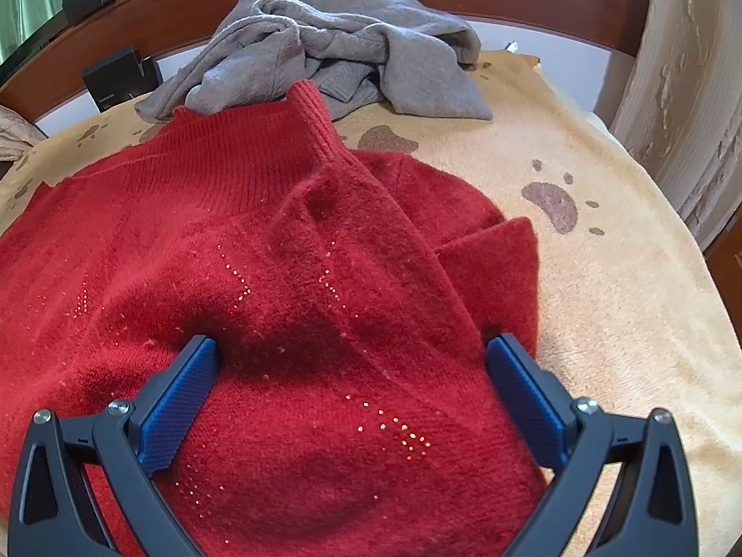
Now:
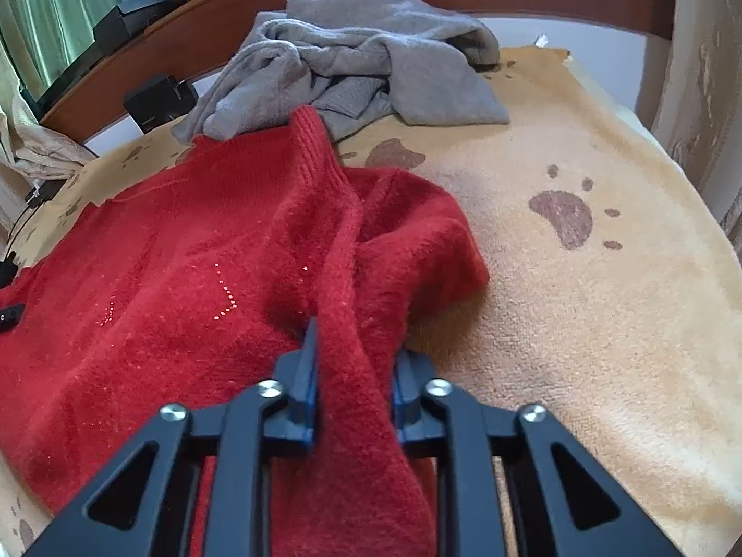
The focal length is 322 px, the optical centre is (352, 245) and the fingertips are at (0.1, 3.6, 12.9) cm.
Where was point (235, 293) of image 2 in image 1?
[247, 276]
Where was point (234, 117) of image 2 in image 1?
[226, 88]
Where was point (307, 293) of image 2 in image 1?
[338, 267]
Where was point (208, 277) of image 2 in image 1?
[213, 260]
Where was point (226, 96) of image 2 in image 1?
[214, 68]
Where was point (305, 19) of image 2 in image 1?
[302, 0]
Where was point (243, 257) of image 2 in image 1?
[249, 238]
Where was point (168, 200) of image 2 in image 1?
[141, 176]
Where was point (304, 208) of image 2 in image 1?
[324, 182]
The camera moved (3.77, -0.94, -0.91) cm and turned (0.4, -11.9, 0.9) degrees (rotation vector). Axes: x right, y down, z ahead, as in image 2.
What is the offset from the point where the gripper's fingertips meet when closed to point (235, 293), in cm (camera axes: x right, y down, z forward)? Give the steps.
Match in image 1: (247, 276)
Lens distortion: small
Corrected for the turn = (247, 276) rotated by (-0.4, 11.9, -0.9) degrees = (318, 278)
Parallax in x = 318 - 235 = 83 px
Pixels from centre = 318 - 352 = -34 px
Depth = (focal length × move right - pixels from centre × move ahead) / parallax = (322 × 3.77 - (-34) × (-0.91)) / 83 = (1213.94 - 30.94) / 83 = 1183 / 83 = 14.3 cm
Right of the camera ≈ -5.5 cm
Down from the camera ≈ 2.2 cm
Offset = (right, down, depth) - fingertips = (-5.5, 2.2, 14.3) - (0.1, 3.6, 12.9) = (-5.6, -1.4, 1.4) cm
If I closed now, would that point be between the fingertips? no
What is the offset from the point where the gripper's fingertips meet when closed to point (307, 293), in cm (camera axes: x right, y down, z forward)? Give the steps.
Match in image 1: (338, 267)
Lens distortion: small
Corrected for the turn = (338, 267) rotated by (-0.4, 11.9, -0.9) degrees = (406, 269)
Parallax in x = 406 - 307 = 99 px
Pixels from centre = 406 - 352 = 54 px
Depth = (focal length × move right - pixels from centre × move ahead) / parallax = (322 × 3.77 - 54 × (-0.91)) / 99 = (1213.94 - (-49.14)) / 99 = 1263.08 / 99 = 12.8 cm
Right of the camera = (x - centre x) × depth / focal length = (307 - 352) × 12.8 / 322 = -1.8 cm
Down from the camera = (y - centre y) × depth / focal length = (293 - 245) × 12.8 / 322 = 1.9 cm
Offset = (right, down, depth) - fingertips = (-1.8, 1.9, 12.8) - (0.1, 3.6, 12.9) = (-1.9, -1.7, -0.1) cm
If I closed now, would that point be between the fingertips? maybe
